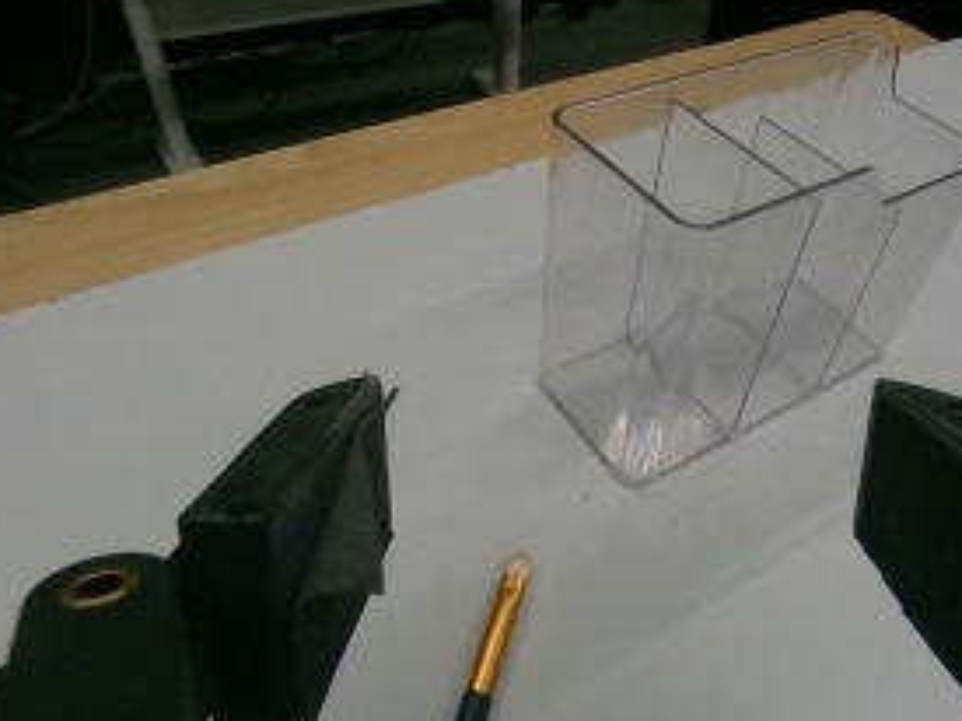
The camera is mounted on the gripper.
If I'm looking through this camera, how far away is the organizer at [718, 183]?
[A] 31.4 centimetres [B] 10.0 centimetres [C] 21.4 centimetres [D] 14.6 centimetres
C
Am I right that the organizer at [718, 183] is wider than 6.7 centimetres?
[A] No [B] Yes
B
